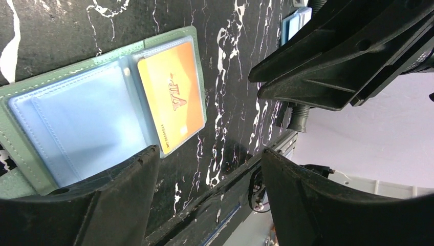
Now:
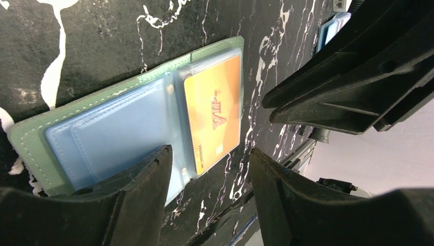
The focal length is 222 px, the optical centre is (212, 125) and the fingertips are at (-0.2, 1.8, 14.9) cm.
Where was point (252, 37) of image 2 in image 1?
[207, 28]
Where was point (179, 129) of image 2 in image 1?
[141, 109]
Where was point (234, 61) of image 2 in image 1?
[186, 47]
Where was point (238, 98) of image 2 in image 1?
[197, 82]
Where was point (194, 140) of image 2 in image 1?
[156, 120]
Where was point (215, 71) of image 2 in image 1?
[168, 55]
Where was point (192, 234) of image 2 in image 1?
[169, 217]
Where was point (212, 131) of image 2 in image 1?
[173, 111]
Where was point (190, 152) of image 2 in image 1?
[153, 131]
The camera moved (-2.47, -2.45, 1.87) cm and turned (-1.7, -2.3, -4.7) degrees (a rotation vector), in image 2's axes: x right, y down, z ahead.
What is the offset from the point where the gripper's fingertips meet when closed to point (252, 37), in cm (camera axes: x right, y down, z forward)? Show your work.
In image 1: (207, 28)
Lens distortion: small
With the camera's turn undone = (207, 28) rotated by (1.7, 2.3, 4.7) degrees = (224, 20)
Disparity in x = 224 - 252 = -28 px
Pixels from centre = 224 - 212 = 12 px
Depth = (focal length * move right - pixels from centre * move ahead) / disparity = (222 * (-2.47) - 12 * 1.87) / (-28) = (-548.34 - 22.44) / (-28) = -570.78 / (-28) = 20.4 cm
Right of the camera = (x - centre x) * depth / focal length = (252 - 212) * 20.4 / 222 = 3.7 cm
Down from the camera = (y - centre y) * depth / focal length = (37 - 125) * 20.4 / 222 = -8.1 cm
Offset = (right, down, depth) - fingertips = (3.7, -8.1, 20.4) - (-0.2, 1.8, 14.9) = (3.9, -9.9, 5.5) cm
If I closed now, would that point be between the fingertips? no
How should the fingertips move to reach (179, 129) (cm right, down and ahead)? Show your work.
In image 1: (141, 109)
Lens distortion: small
With the camera's turn undone = (141, 109) rotated by (1.7, 2.3, 4.7) degrees = (152, 97)
Disparity in y = 97 - 129 = -32 px
Pixels from centre = 97 - 125 = -28 px
Depth = (focal length * move down - pixels from centre * move ahead) / disparity = (222 * (-2.45) - (-28) * 1.87) / (-32) = (-543.9 - (-52.36)) / (-32) = -491.54 / (-32) = 15.4 cm
Right of the camera = (x - centre x) * depth / focal length = (179 - 212) * 15.4 / 222 = -2.3 cm
Down from the camera = (y - centre y) * depth / focal length = (129 - 125) * 15.4 / 222 = 0.3 cm
Offset = (right, down, depth) - fingertips = (-2.3, 0.3, 15.4) - (-0.2, 1.8, 14.9) = (-2.1, -1.5, 0.5) cm
If I closed now, would that point be between the fingertips? maybe
